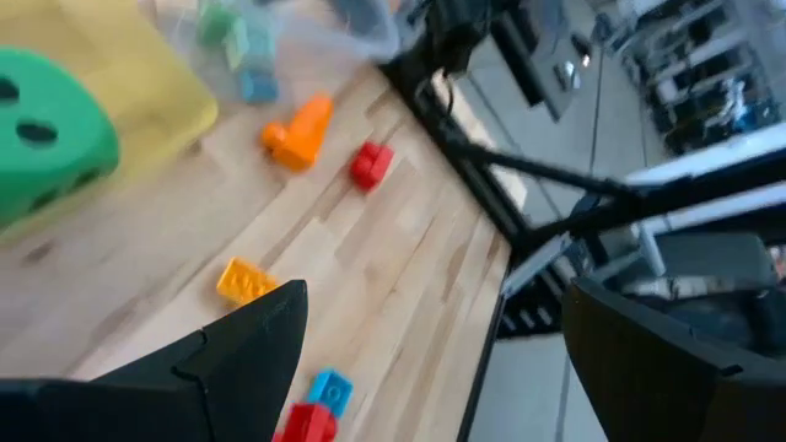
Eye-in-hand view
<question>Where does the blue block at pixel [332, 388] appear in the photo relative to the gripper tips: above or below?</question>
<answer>below</answer>
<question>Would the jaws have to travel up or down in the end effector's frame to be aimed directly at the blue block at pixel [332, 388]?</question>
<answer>down</answer>
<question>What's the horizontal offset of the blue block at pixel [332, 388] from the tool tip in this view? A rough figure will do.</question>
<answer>left: 7 cm</answer>
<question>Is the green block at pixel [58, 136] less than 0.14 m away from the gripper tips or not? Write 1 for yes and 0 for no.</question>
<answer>0</answer>
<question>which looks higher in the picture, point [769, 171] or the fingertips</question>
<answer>point [769, 171]</answer>
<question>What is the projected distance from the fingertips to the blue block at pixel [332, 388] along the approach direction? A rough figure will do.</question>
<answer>20 cm</answer>
